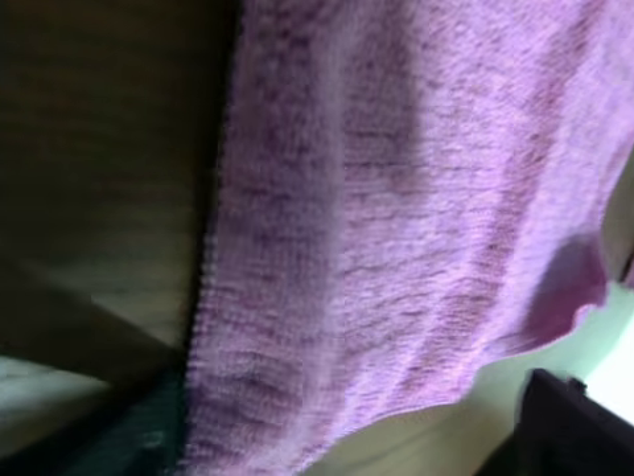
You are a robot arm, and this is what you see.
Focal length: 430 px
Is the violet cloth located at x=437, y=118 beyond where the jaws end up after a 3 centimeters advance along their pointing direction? yep
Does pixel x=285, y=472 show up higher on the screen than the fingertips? Nope.
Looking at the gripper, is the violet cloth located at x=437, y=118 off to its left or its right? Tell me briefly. Right, judging by the image.
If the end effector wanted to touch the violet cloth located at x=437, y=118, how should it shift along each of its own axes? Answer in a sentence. Move the gripper 2.4 centimeters right, 5.1 centimeters up and 4.5 centimeters forward.
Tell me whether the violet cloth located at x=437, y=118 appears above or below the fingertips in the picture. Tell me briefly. The violet cloth located at x=437, y=118 appears above the fingertips in the picture.
